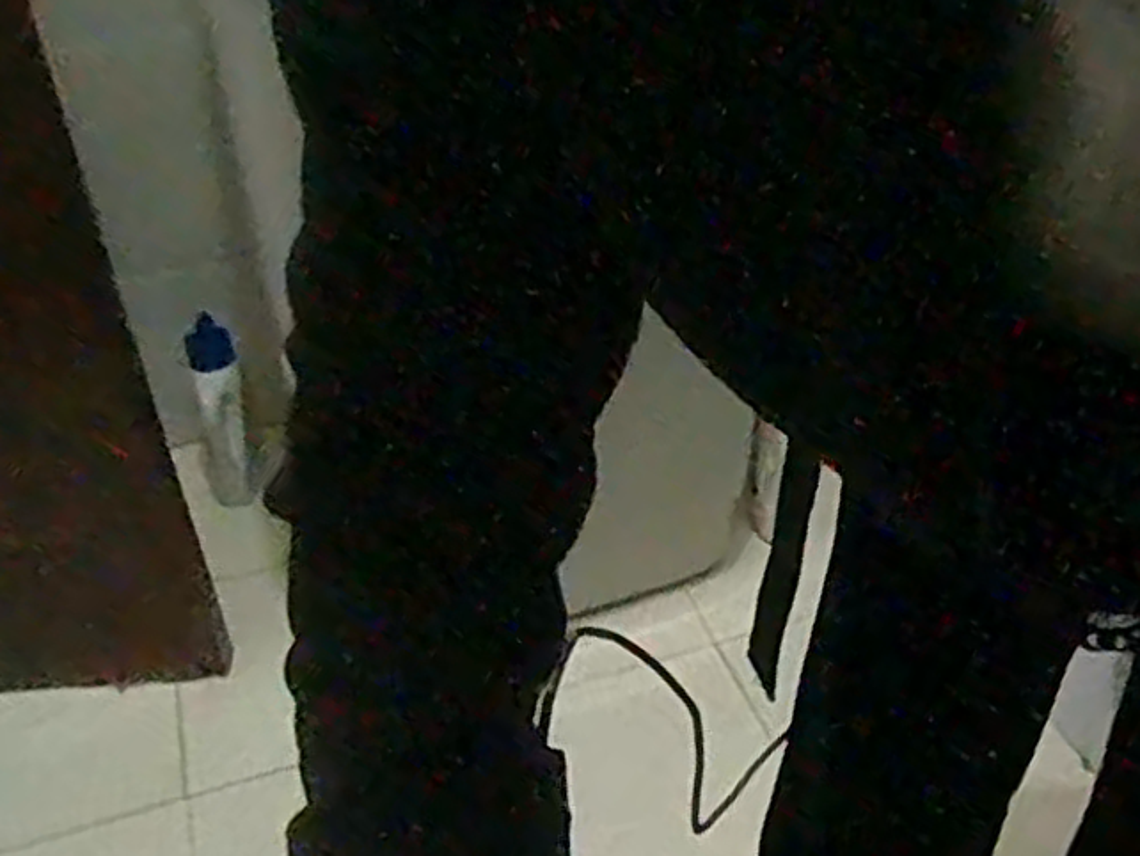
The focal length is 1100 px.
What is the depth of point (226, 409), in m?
1.404
